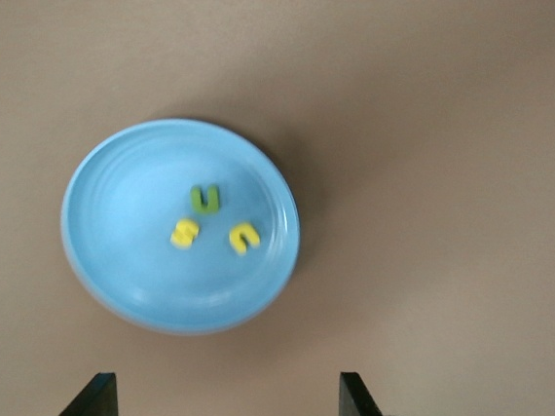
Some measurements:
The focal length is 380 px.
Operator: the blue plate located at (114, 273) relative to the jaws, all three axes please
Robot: 116 millimeters left, 15 millimeters up and 180 millimeters forward
